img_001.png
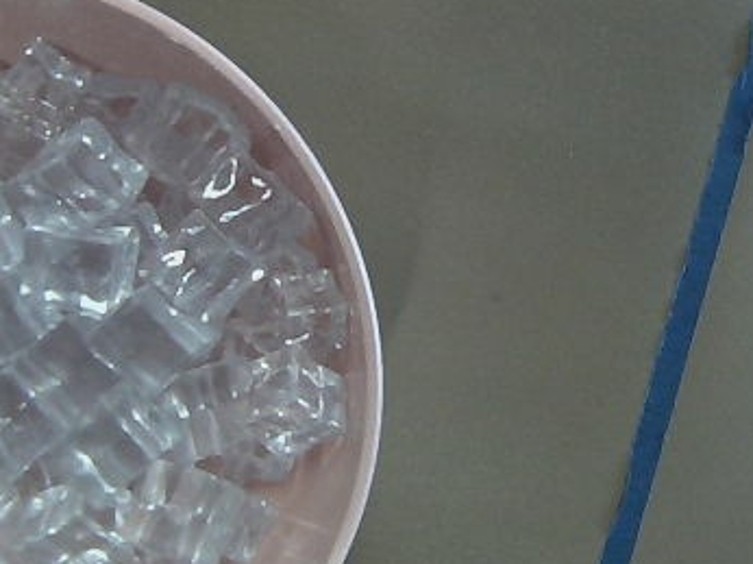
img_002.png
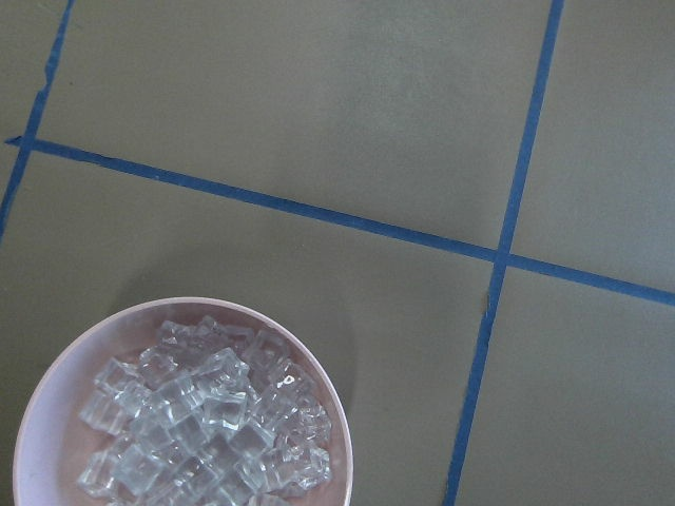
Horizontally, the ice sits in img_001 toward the left.
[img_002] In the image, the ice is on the left.
